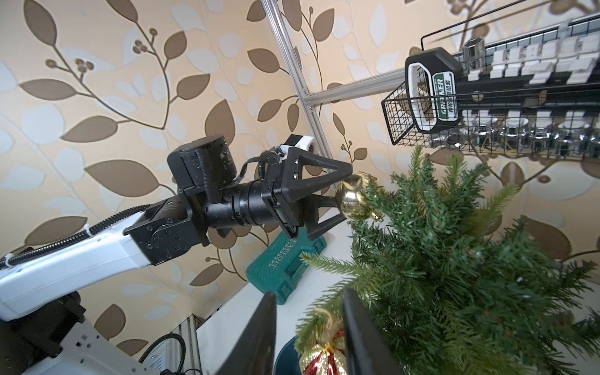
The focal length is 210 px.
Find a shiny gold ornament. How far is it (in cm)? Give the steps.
Pixel: (353, 206)
Opposite edges: (353, 174), (361, 219)
Size in the image = sqrt((361 - 353)^2 + (219 - 174)^2) = 46 px
Actual size ≈ 5.0 cm
Depth = focal length * actual size / size in the image = 210 * 5.0 / 46 = 22.8 cm
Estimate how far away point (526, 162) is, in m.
0.394
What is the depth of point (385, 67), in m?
0.518
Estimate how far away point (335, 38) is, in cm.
58.7
